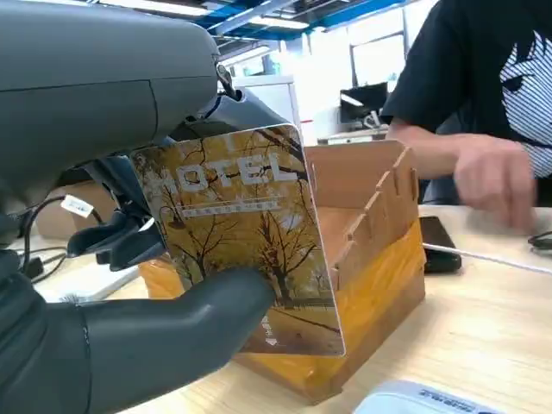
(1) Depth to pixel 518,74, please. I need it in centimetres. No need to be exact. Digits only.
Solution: 58
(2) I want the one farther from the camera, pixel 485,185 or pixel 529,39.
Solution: pixel 529,39
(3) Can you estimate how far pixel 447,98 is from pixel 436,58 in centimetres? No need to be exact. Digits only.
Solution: 7
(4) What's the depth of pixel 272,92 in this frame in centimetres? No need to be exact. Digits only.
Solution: 66
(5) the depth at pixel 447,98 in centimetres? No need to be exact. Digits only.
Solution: 60
